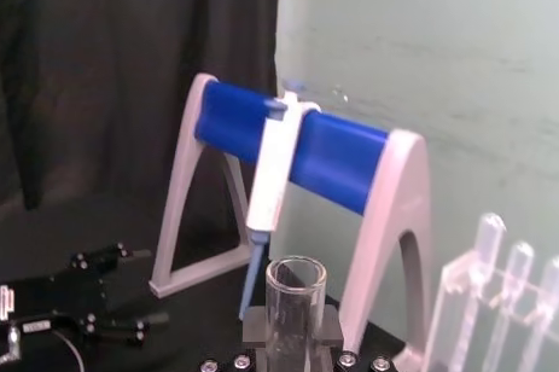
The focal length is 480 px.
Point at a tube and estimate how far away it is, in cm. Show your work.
Pixel: (296, 279)
Edge pixels: (266, 336), (316, 336)
Apparent size = 316 - 266 = 50 px
Real size: about 1.5 cm
Distance from the camera = focal length * real size / apparent size = 480 * 1.5 / 50 = 14.4 cm
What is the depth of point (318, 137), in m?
0.42
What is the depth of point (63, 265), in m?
0.67
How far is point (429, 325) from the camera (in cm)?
47.1
